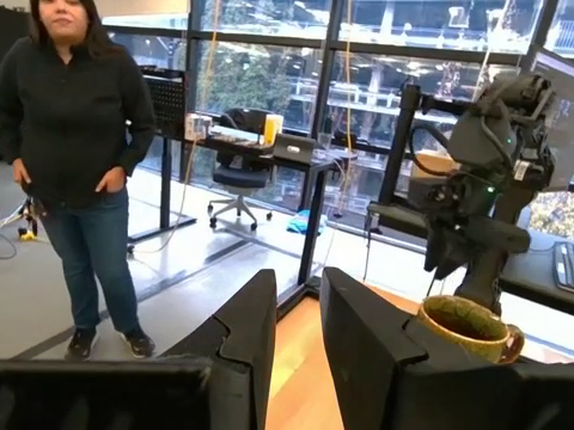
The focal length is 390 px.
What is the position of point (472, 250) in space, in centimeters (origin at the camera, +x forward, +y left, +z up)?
(50.9, -23.8, -4.6)

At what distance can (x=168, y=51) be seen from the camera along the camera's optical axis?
3.993 meters

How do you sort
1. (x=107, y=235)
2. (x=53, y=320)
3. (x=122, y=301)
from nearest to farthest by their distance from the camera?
1. (x=107, y=235)
2. (x=122, y=301)
3. (x=53, y=320)

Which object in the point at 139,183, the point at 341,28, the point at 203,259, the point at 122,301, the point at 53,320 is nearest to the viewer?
the point at 122,301

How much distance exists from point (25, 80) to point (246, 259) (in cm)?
205.8

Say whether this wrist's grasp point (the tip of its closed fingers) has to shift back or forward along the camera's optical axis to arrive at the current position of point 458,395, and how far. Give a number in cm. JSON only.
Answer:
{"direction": "back", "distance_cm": 6.6}

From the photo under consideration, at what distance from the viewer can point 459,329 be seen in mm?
518

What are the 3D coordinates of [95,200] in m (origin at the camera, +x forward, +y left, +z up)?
(1.521, 0.778, 0.061)

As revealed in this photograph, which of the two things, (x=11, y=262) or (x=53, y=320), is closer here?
(x=53, y=320)

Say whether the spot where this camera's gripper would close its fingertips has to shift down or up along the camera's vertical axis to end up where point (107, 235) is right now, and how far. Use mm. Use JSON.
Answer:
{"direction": "down", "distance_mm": 70}

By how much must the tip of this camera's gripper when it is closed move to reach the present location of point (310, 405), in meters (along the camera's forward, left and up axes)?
(0.538, -0.035, -0.301)

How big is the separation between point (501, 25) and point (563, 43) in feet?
1.411

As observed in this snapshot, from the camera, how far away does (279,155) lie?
240.5 cm

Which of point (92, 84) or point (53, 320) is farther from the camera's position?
point (53, 320)

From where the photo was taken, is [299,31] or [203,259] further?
[299,31]

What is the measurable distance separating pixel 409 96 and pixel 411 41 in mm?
2269

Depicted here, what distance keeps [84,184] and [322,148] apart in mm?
1563

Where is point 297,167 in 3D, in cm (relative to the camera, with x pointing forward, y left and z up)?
(237.9, -5.8, 28.8)

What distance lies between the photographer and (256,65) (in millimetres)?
3760

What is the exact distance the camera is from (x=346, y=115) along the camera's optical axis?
3531 mm

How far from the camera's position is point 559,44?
9.344 feet

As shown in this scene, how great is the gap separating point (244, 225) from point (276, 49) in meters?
1.697

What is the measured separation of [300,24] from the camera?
3511 mm

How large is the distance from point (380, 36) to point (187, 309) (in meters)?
2.682

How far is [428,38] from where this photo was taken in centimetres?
316.7

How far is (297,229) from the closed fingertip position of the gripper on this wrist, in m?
3.709

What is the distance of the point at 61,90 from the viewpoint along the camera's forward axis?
1323 mm
